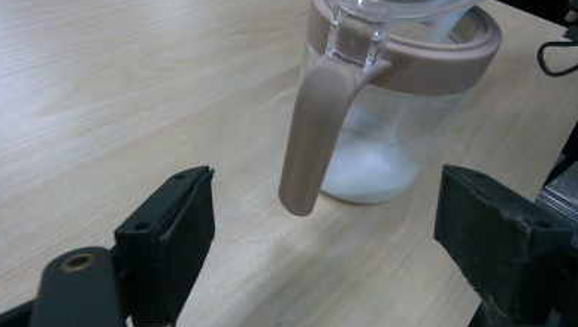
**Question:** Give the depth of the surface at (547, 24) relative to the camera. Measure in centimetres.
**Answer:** Roughly 39.1 centimetres

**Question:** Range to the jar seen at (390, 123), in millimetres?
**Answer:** Roughly 135 millimetres

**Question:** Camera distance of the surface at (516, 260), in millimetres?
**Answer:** Roughly 65 millimetres

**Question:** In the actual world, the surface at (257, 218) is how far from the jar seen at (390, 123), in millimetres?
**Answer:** Roughly 81 millimetres

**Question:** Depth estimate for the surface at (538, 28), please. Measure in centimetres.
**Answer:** Roughly 37.8 centimetres

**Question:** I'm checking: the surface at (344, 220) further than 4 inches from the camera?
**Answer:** Yes

